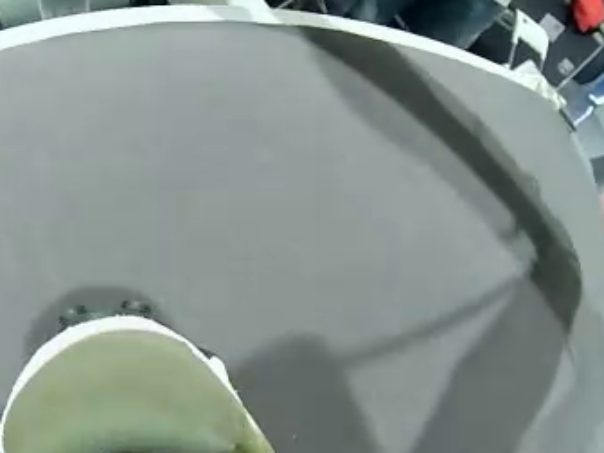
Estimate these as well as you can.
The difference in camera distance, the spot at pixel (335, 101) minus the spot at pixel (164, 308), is twelve centimetres.
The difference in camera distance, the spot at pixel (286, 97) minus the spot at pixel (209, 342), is ten centimetres.
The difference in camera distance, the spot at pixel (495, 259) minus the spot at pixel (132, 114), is eight centimetres.
